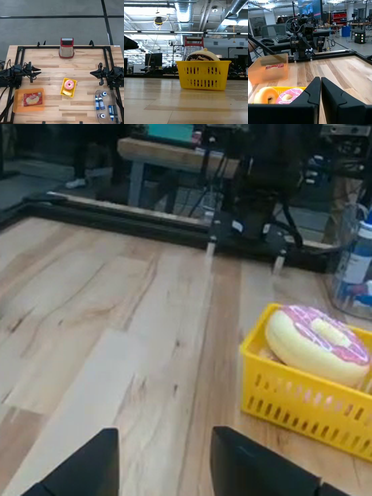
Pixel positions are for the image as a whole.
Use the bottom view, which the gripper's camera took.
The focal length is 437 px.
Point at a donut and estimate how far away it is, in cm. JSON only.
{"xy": [316, 343], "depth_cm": 31.8}
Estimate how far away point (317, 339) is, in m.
0.32
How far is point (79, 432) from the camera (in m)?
0.31
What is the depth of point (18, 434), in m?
0.30
